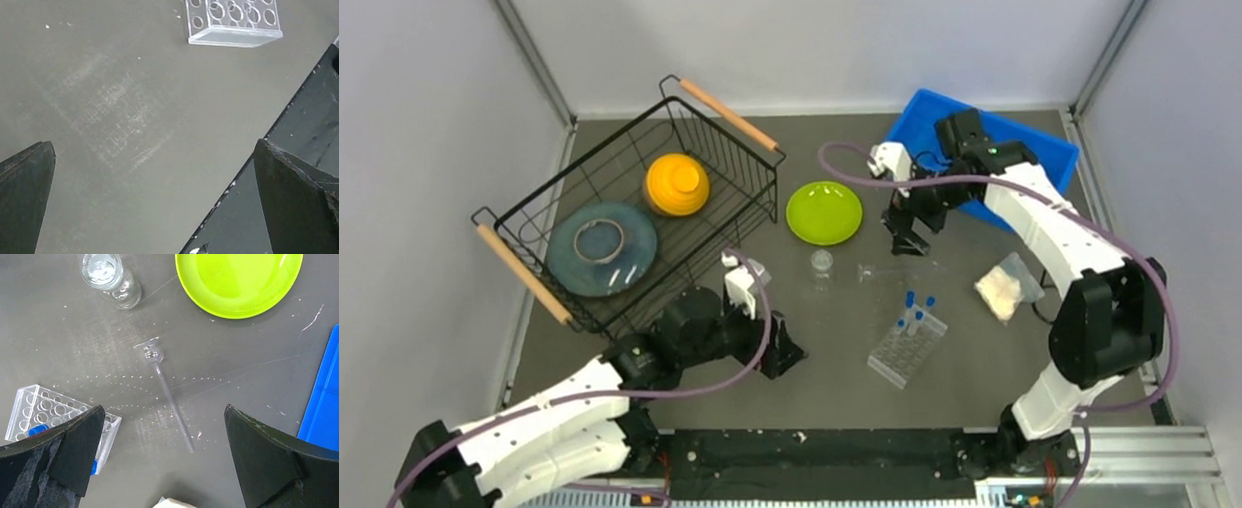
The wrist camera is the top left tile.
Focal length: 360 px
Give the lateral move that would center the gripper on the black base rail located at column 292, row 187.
It's 0.042 m right.
